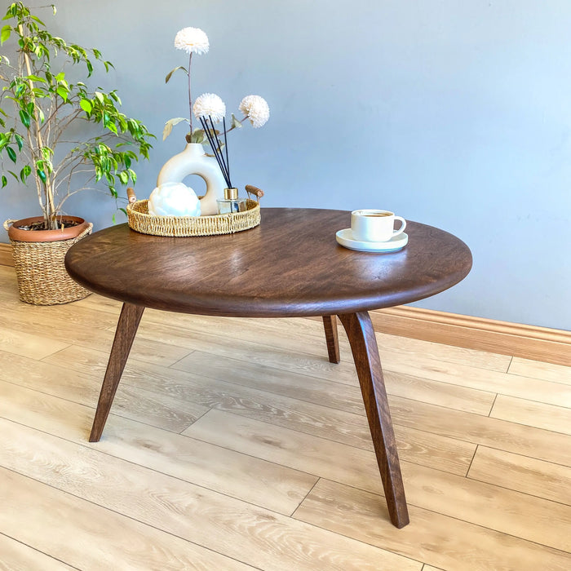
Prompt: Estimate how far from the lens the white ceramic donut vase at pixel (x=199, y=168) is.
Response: Approximately 195.8 centimeters.

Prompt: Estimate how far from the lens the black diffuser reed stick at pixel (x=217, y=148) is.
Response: Approximately 199.6 centimeters.

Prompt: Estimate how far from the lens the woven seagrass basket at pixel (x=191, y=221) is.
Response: Approximately 180.2 centimeters.

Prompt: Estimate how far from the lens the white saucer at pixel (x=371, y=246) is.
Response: Approximately 166.8 centimeters.

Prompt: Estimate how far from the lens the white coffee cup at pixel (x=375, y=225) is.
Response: Approximately 167.5 centimeters.

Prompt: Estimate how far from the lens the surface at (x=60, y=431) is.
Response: Approximately 193.0 centimeters.

